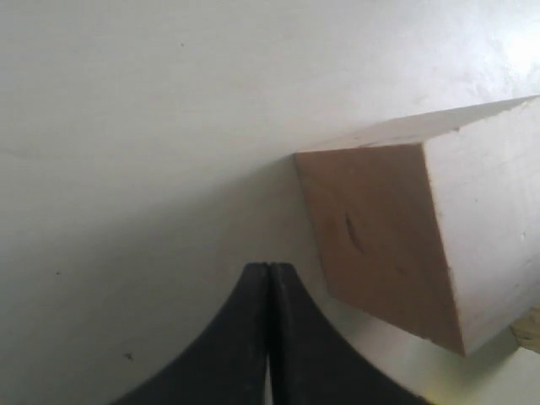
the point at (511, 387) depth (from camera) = 0.289 meters
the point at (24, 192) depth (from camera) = 0.151 meters
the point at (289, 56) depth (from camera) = 0.203 meters
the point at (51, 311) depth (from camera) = 0.155 meters
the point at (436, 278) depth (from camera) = 0.143 meters
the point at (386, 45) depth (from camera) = 0.232 meters
